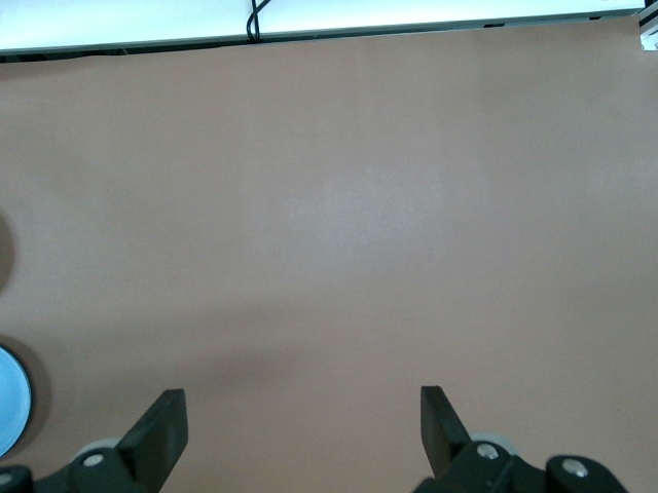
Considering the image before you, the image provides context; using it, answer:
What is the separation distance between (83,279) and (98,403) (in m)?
0.20

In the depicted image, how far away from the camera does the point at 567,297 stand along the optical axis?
26.60 inches

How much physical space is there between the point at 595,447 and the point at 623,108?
0.59 m

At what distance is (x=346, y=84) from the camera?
25.44 inches

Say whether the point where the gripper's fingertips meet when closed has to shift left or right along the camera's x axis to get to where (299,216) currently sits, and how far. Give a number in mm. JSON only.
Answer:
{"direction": "left", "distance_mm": 40}

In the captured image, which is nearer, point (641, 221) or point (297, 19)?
point (297, 19)

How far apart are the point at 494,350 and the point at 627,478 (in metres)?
0.33

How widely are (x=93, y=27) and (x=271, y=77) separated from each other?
0.28 meters

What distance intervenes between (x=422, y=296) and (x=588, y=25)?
549mm

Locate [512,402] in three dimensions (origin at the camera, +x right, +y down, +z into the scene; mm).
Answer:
(306, 261, 668)

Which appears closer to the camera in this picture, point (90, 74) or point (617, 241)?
point (90, 74)

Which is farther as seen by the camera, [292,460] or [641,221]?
[641,221]

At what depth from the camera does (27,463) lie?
1.999ft

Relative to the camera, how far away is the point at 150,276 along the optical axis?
623 mm

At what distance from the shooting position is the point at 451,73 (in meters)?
0.66

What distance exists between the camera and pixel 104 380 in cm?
61.8

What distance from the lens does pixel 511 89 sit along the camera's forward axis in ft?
2.19

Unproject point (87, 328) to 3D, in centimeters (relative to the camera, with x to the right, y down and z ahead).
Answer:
(-38.0, 12.5, 61.6)

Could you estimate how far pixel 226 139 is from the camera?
2.072 feet

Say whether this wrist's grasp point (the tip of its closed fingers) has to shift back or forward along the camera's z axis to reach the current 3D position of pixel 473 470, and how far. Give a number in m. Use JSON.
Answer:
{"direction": "back", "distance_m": 0.067}

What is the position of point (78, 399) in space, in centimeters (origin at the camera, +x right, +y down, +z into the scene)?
(-39.5, 23.6, 61.5)

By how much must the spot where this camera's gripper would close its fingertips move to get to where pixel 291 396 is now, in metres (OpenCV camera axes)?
(-0.054, 0.181, 0.476)

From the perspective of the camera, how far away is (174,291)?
0.63 meters

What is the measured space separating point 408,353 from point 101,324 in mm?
492

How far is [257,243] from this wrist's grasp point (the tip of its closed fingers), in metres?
0.49
